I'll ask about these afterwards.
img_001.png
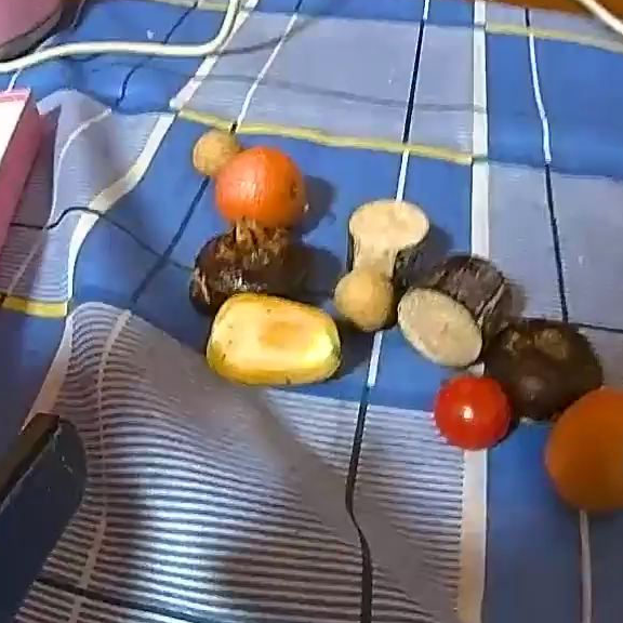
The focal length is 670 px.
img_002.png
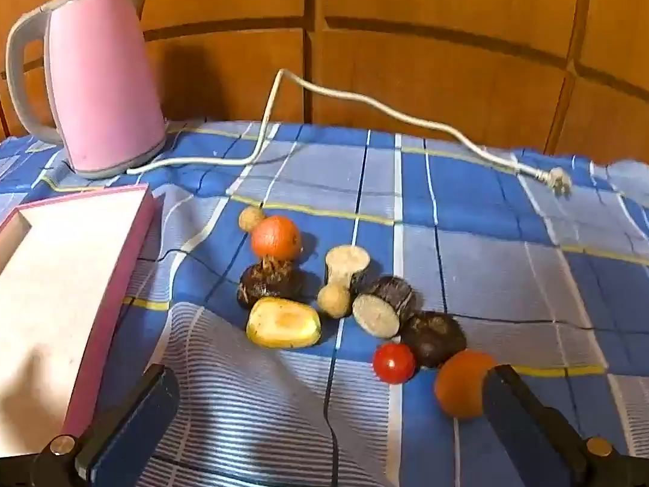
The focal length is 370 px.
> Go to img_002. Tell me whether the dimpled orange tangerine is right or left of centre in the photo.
right
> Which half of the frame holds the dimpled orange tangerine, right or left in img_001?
right
